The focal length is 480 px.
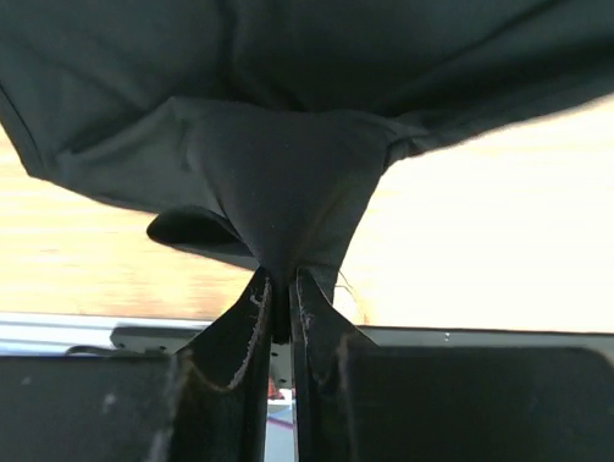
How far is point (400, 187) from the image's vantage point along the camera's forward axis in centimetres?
27.7

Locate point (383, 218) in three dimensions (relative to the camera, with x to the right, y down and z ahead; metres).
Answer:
(0.047, -0.008, 0.294)

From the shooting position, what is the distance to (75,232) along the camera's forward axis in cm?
34.6

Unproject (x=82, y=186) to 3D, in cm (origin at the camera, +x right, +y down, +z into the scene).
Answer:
(-14.6, -2.9, 30.5)

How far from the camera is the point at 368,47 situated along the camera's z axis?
220 millimetres

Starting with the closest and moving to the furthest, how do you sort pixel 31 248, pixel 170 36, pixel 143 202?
pixel 170 36, pixel 143 202, pixel 31 248

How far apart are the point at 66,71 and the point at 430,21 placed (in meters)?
0.190

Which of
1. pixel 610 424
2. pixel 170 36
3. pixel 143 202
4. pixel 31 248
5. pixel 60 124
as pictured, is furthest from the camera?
pixel 31 248

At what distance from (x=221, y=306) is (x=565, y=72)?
0.917 ft

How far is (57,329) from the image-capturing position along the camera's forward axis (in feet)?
1.437

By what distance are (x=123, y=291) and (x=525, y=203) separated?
301mm

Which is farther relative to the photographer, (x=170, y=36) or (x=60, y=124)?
(x=60, y=124)

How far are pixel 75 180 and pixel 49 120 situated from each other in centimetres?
4.2

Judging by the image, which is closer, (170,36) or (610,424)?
(610,424)

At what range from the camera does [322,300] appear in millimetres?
109

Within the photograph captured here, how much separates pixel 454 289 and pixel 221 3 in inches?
9.05

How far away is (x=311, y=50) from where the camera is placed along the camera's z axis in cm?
22.5

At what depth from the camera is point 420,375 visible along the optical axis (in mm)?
33

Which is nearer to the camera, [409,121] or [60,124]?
[409,121]

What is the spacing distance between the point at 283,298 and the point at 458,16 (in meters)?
0.150

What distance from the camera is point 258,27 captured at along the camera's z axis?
220 mm

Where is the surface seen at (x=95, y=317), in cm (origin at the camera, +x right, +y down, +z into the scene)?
(-18.5, 7.5, 41.8)

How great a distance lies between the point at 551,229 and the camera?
281 mm
